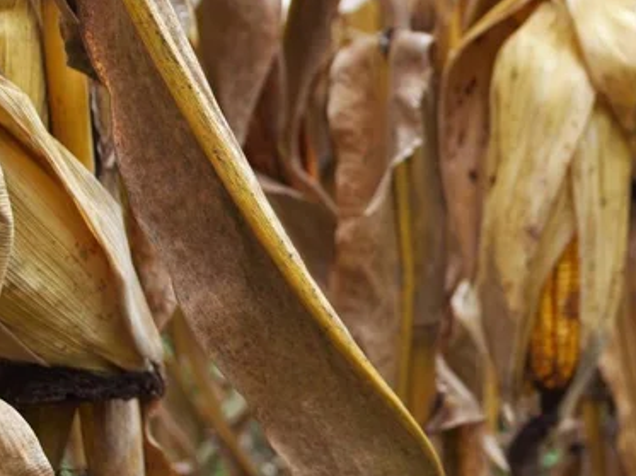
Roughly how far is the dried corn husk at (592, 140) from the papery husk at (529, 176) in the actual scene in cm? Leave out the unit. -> 3.7
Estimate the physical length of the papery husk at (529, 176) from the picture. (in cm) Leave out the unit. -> 18.7
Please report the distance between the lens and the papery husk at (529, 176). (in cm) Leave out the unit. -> 81.6
